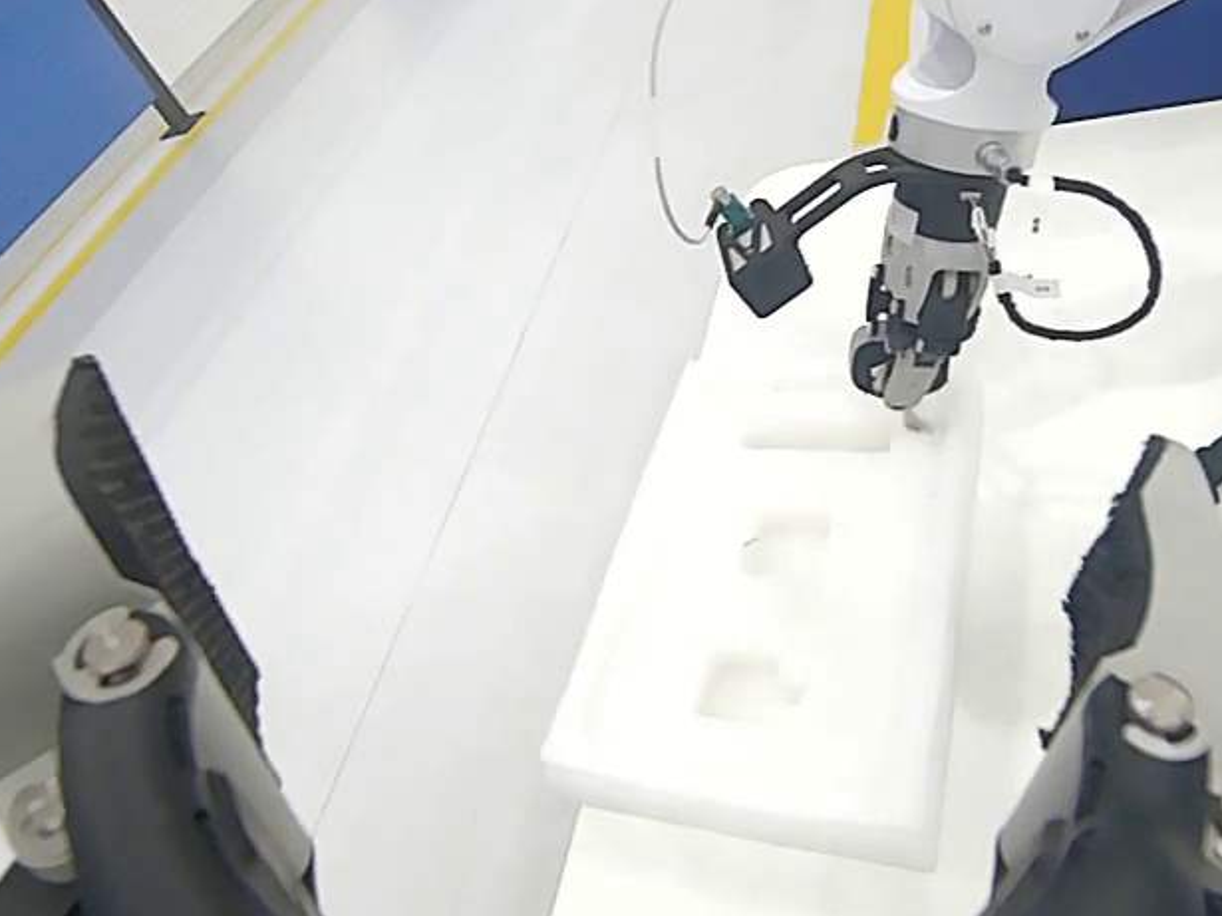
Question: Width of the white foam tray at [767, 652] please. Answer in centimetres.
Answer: 19.9 centimeters.

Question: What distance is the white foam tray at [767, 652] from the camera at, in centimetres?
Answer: 51.2 centimeters.

